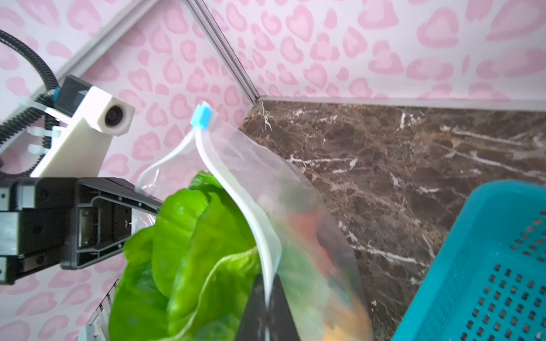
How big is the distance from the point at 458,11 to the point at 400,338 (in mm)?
429

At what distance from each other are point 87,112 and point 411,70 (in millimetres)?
529

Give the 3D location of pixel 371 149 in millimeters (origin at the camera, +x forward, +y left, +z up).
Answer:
(435, -204, 42)

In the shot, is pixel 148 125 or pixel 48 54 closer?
pixel 48 54

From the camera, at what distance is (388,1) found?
1.166 feet

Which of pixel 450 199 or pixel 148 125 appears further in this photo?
pixel 148 125

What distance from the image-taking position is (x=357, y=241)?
1.171ft

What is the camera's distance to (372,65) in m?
0.46

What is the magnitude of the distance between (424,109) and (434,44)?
0.358 feet

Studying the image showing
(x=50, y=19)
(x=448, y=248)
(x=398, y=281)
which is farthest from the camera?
(x=50, y=19)

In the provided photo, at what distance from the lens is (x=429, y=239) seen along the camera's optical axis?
315 mm

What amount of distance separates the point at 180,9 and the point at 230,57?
0.18 meters

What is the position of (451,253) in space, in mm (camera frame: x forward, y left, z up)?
(213, -180, -78)

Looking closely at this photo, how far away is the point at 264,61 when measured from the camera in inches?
24.87

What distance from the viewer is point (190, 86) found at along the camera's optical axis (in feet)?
2.08

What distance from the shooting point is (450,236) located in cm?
22.0

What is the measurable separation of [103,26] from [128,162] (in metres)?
0.31

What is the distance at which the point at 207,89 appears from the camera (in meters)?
0.67

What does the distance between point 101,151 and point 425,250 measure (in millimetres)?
425

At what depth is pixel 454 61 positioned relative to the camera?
1.226 feet

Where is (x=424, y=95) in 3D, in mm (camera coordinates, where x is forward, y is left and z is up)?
(448, -324, 152)

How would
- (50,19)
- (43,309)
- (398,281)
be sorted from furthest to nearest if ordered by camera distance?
(43,309) → (50,19) → (398,281)
